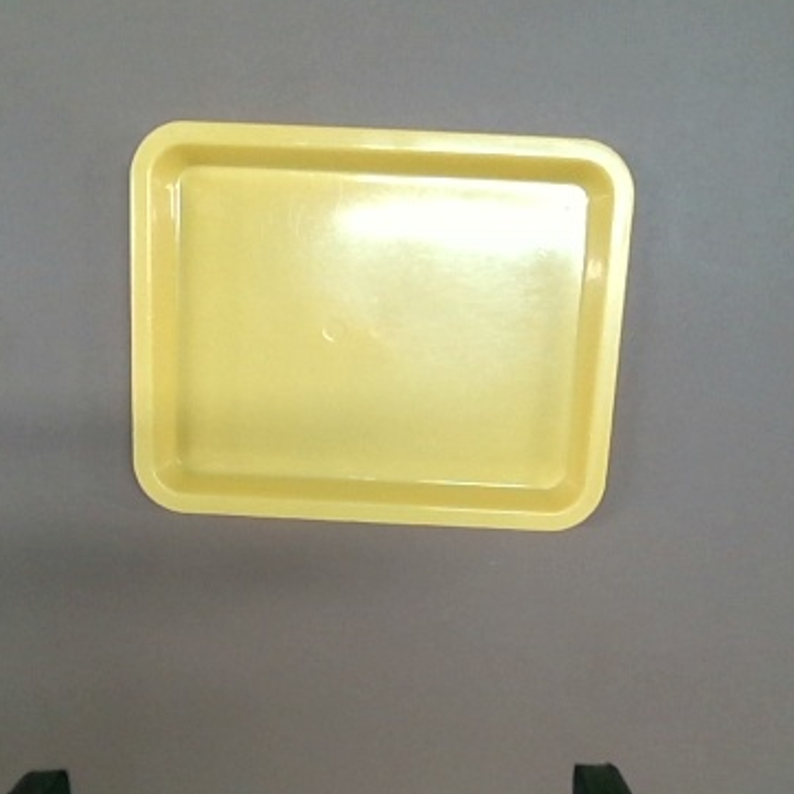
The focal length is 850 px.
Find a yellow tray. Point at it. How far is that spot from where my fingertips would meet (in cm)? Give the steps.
Where the fingertips would meet: pixel (324, 781), depth ~ 16.4 cm
Yellow tray: pixel (378, 314), depth ~ 59.9 cm
Forward = object depth - fingertip depth = 59.9 - 16.4 = 43.5 cm
Right of the fingertips ~ 1.0 cm
Down from the fingertips ~ -17.1 cm
Total distance = sqrt(forward**2 + right**2 + down**2) = sqrt(43.5**2 + 1.0**2 + (-17.1)**2) = 46.8 cm
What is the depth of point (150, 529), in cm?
63.7
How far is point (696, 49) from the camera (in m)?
0.556
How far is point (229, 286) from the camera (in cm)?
59.8
